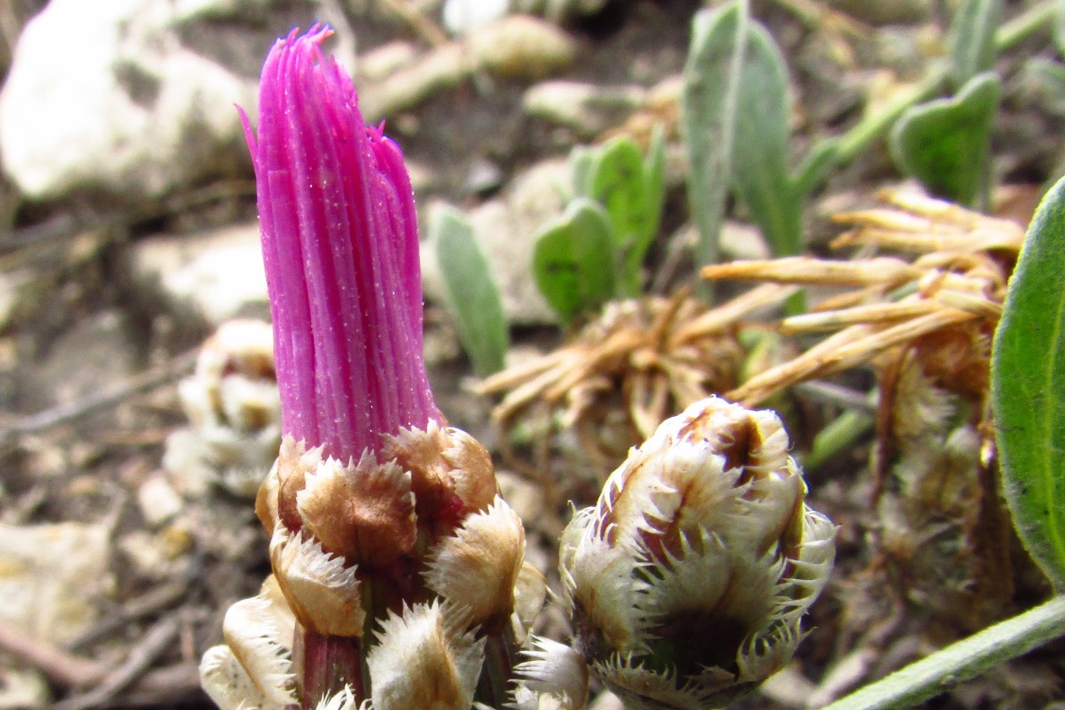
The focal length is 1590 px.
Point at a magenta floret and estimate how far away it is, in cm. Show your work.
Location: (337, 255)
Edge pixels: (296, 30), (367, 446)
Size in the image = sqrt((367 - 296)^2 + (446 - 30)^2) = 422 px
True size: about 1.3 cm
Depth = focal length * true size / size in the image = 1590 * 1.3 / 422 = 4.9 cm
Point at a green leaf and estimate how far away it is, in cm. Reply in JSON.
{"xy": [1056, 366], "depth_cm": 5.2}
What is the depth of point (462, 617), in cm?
4.9
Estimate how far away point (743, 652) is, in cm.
4.8
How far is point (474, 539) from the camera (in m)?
0.049
